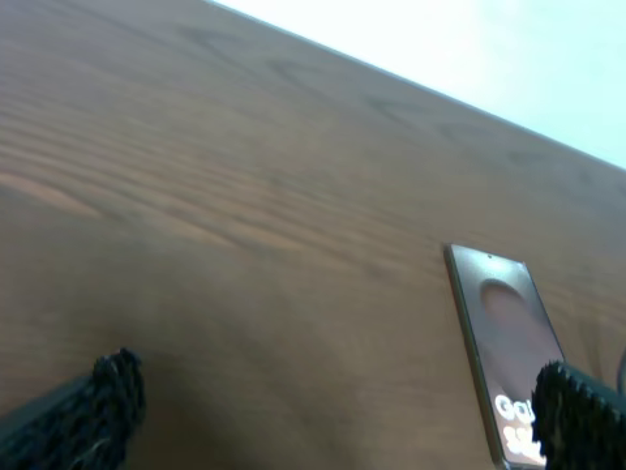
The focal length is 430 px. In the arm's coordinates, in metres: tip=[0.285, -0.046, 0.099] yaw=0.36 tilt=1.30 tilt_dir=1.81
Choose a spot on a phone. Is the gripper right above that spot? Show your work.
Phone: pixel (511, 341)
Spot straight below the gripper: below the image
Error right in the image ~ 0.171 m
Error up in the image ~ 0.117 m
Image right, in the arm's axes = (cos(yaw), sin(yaw)) = (cos(0.36), sin(0.36)) = (0.936, 0.352)
Image up, in the arm's axes = (-sin(yaw), cos(yaw)) = (-0.352, 0.936)
Move = error right * image right + error up * image up = 0.171 * (0.936, 0.352) + 0.117 * (-0.352, 0.936) = (0.119, 0.170) m
Goal = tip + move = (0.285, -0.046) + (0.119, 0.170) = (0.404, 0.124) m
Length of the move = sqrt(0.119**2 + 0.170**2) = 0.208 m
Lined up (within 0.02 m)? 0.208 >= 0.02, so no
